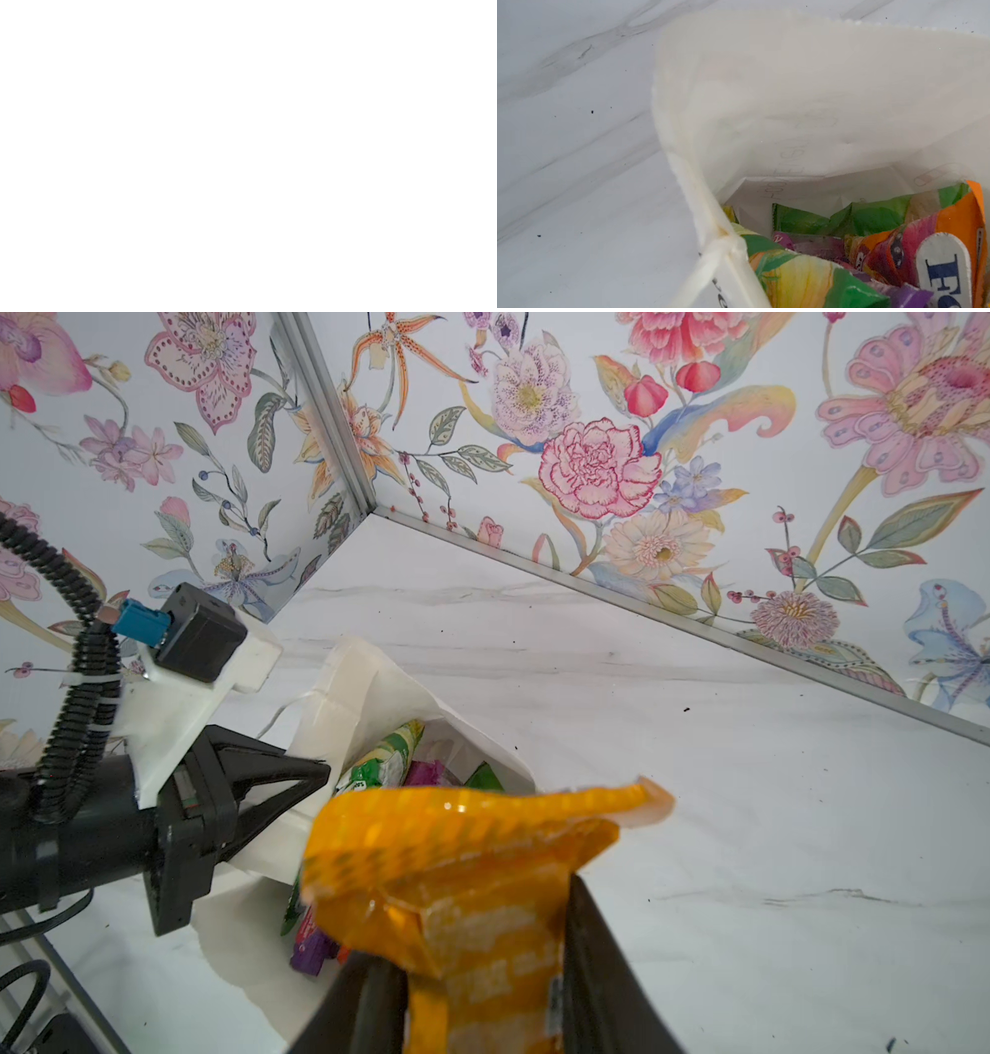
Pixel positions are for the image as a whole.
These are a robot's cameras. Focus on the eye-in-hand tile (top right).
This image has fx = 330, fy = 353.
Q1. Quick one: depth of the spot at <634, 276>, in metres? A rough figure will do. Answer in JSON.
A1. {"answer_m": 0.32}

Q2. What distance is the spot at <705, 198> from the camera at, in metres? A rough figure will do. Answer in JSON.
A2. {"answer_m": 0.08}

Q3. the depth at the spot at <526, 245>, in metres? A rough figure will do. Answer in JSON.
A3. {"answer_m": 0.33}

